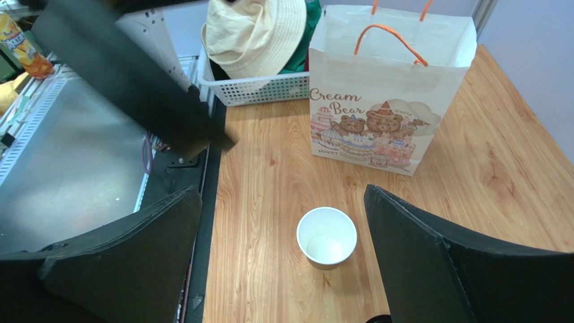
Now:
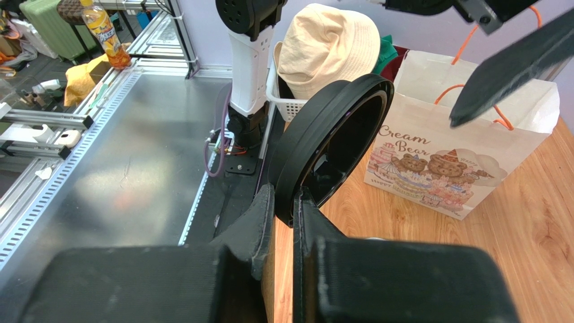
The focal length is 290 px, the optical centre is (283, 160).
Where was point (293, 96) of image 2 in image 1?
[228, 78]
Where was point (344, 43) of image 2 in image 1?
[269, 13]
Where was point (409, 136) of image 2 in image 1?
[340, 95]
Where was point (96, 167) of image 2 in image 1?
[24, 187]
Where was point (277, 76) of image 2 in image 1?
[208, 59]
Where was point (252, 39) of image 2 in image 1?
[148, 12]
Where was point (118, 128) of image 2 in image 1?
[45, 141]
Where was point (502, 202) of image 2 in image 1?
[449, 152]
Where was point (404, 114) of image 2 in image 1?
[329, 72]
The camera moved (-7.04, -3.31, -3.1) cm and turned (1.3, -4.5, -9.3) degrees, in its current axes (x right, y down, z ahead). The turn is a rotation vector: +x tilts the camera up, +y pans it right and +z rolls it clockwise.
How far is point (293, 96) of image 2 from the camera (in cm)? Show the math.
Same point in image 1: (228, 78)
Lens distortion: small
Corrected for the turn = (228, 78) rotated by (-1.3, 4.5, 9.3) degrees = (265, 80)
Parallax in x = 265 - 293 = -28 px
Pixels from centre = 265 - 283 = -18 px
Depth = (focal length * move right - pixels from centre * move ahead) / parallax = (290 * (-7.04) - (-18) * (-3.1)) / (-28) = (-2041.6 - 55.8) / (-28) = -2097.4 / (-28) = 74.9 cm
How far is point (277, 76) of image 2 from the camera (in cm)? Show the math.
Same point in image 1: (208, 59)
Lens distortion: small
Corrected for the turn = (208, 59) rotated by (-1.3, 4.5, 9.3) degrees = (249, 59)
Parallax in x = 249 - 277 = -28 px
Pixels from centre = 249 - 283 = -34 px
Depth = (focal length * move right - pixels from centre * move ahead) / parallax = (290 * (-7.04) - (-34) * (-3.1)) / (-28) = (-2041.6 - 105.4) / (-28) = -2147 / (-28) = 76.7 cm
